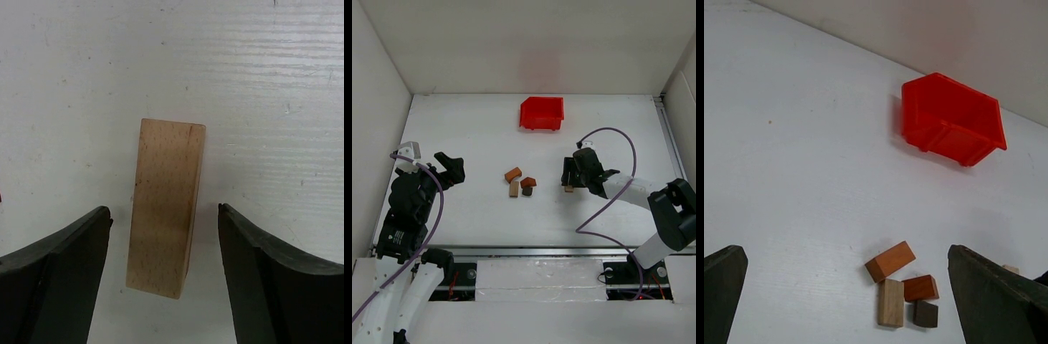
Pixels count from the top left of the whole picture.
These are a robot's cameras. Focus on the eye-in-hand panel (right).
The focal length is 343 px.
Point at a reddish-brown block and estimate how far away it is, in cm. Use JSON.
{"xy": [921, 287], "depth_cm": 46.6}
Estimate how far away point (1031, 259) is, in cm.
61.0
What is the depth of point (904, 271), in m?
0.488
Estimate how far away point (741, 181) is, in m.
0.442
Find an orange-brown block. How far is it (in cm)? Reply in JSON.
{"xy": [890, 262], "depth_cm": 45.0}
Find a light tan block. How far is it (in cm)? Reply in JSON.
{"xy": [890, 302], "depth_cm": 44.2}
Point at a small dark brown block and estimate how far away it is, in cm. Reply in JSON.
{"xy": [926, 313], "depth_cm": 45.4}
